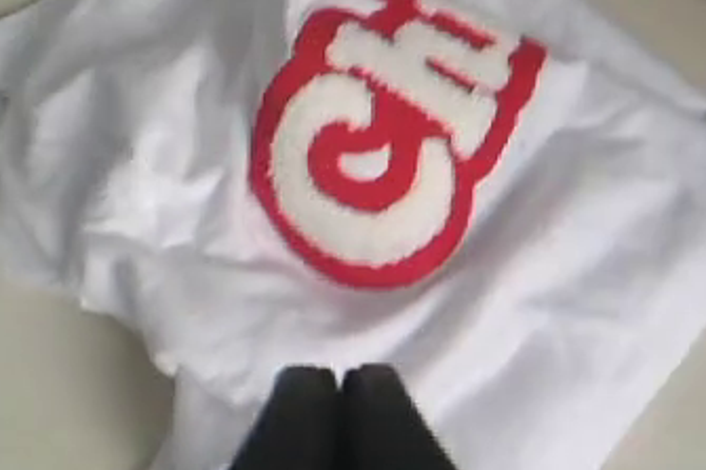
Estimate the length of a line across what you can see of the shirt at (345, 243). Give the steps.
Real size ≈ 29.9 cm
Edge pixels: (29, 6), (615, 446)
Size in pixels = √((615 − 29)² + (446 − 6)²) = 733 px
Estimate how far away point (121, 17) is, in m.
0.437
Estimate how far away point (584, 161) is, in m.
0.400
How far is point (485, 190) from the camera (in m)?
0.378
